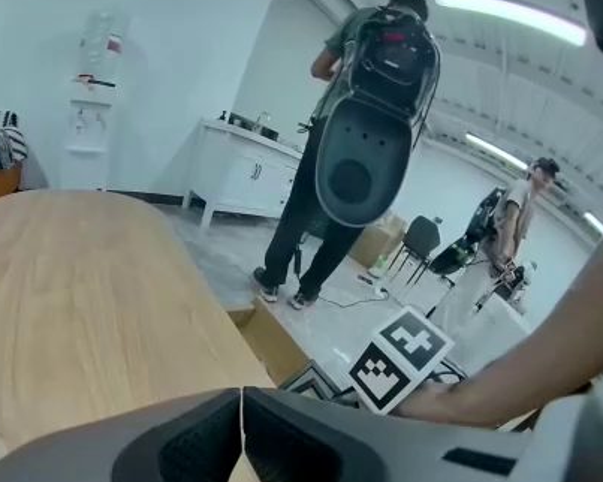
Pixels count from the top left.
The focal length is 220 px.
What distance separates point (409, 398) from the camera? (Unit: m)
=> It's about 0.192 m away.
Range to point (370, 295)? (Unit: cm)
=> Close to 196.3 cm.
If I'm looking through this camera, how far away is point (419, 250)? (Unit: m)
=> It's about 2.777 m away.
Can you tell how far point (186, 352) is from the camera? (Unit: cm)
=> Its depth is about 22.9 cm.
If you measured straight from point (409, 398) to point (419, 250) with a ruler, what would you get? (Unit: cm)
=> Roughly 291.1 cm in a straight line.
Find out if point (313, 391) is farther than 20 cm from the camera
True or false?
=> true
